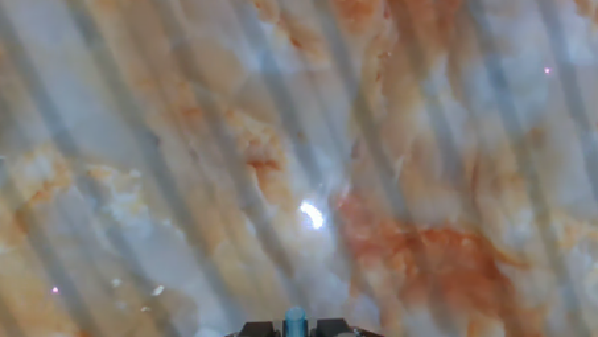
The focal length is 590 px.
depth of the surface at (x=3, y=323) 352mm
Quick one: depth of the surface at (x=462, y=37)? 341mm
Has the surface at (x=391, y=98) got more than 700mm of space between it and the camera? no
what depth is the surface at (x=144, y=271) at 354mm
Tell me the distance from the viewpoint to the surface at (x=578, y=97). 356mm
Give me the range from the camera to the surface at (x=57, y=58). 322mm
